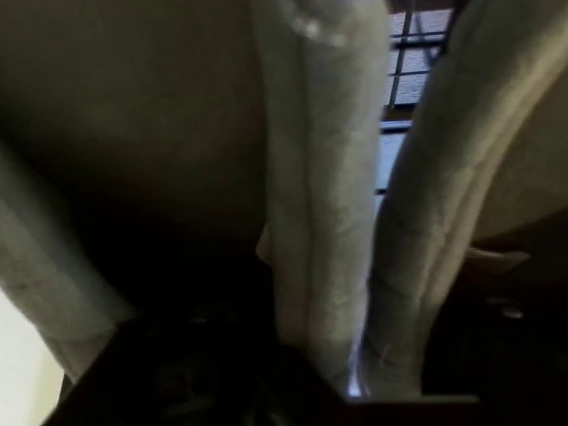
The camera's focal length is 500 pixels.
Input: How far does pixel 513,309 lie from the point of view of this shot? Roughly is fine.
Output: 5 inches
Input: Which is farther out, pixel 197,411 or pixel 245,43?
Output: pixel 197,411
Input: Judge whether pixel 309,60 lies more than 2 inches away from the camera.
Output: yes
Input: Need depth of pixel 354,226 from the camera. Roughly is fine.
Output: 4 inches
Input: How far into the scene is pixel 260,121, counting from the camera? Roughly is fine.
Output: 4 inches
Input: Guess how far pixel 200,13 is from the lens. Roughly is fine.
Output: 3 inches
